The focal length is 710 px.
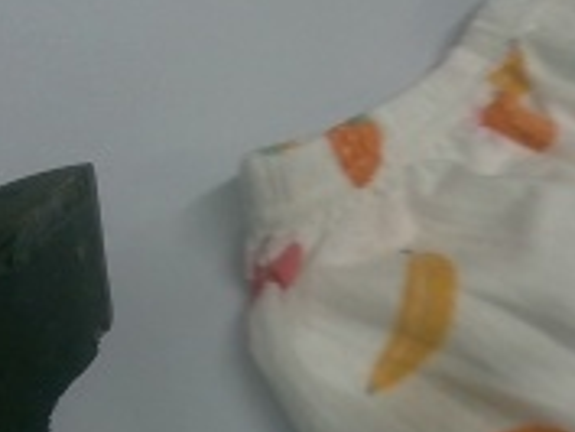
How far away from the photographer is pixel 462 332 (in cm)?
16.3

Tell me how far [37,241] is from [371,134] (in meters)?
0.128

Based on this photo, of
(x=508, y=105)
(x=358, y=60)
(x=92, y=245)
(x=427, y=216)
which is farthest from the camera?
(x=358, y=60)

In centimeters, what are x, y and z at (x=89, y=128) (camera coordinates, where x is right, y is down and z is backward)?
(-5.4, -2.5, -20.4)

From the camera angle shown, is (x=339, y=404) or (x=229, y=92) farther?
(x=229, y=92)

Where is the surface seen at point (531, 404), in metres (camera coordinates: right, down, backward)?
(0.056, 0.044, -0.160)

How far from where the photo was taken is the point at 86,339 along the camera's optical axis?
3.33 inches

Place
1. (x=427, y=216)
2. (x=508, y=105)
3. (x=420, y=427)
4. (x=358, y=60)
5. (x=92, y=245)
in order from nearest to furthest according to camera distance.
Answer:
(x=92, y=245), (x=420, y=427), (x=427, y=216), (x=508, y=105), (x=358, y=60)

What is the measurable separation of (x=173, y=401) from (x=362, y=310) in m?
0.047

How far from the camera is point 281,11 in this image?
236mm

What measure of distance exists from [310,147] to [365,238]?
0.027 meters

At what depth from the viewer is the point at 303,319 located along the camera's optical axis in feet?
0.552

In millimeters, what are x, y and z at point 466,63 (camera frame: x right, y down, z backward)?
(56, -48, -213)

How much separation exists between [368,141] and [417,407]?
71 mm

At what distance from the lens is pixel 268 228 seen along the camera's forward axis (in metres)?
0.176

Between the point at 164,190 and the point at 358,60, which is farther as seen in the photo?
the point at 358,60

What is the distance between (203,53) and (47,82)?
0.149ft

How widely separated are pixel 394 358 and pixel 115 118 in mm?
104

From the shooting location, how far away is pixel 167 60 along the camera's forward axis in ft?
0.723

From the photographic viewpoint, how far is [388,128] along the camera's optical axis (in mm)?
194

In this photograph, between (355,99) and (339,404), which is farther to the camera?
(355,99)

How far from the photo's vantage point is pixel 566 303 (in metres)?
0.165

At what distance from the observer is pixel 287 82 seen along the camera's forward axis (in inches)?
8.60
